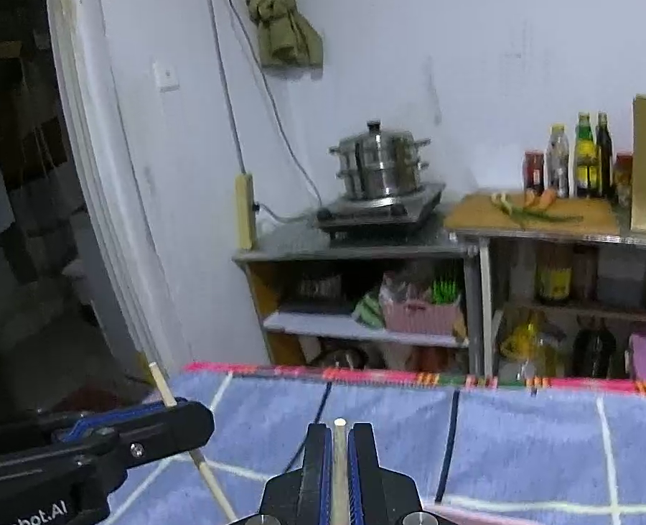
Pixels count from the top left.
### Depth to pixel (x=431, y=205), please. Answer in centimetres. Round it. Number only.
125

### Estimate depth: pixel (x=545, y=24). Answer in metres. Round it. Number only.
1.12

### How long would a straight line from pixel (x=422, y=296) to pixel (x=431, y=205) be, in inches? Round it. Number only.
11

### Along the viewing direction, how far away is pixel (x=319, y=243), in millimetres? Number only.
1293

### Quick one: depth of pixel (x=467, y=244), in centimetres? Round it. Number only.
103

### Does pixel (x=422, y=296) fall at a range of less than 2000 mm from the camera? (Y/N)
Y

